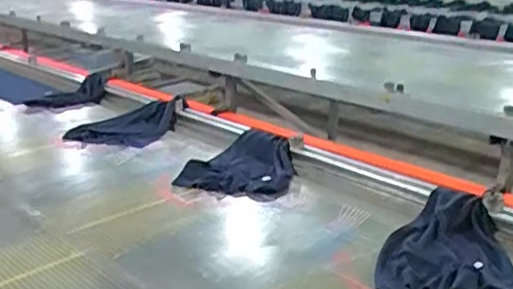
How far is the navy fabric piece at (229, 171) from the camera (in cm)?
148.7
